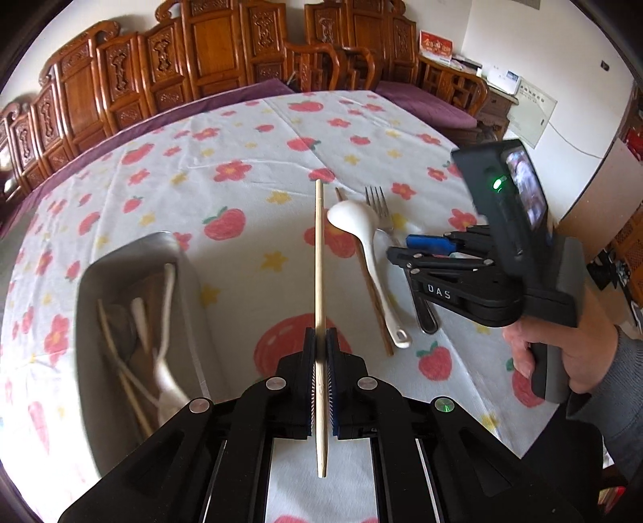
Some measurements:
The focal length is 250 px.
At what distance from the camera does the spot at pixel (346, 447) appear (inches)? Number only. 6.0
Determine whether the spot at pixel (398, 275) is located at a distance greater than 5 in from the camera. Yep
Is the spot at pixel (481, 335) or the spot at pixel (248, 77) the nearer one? spot at pixel (481, 335)
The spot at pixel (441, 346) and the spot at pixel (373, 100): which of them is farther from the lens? spot at pixel (373, 100)
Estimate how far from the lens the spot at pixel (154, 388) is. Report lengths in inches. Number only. 6.3
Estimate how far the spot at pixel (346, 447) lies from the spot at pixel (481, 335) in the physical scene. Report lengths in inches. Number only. 6.6
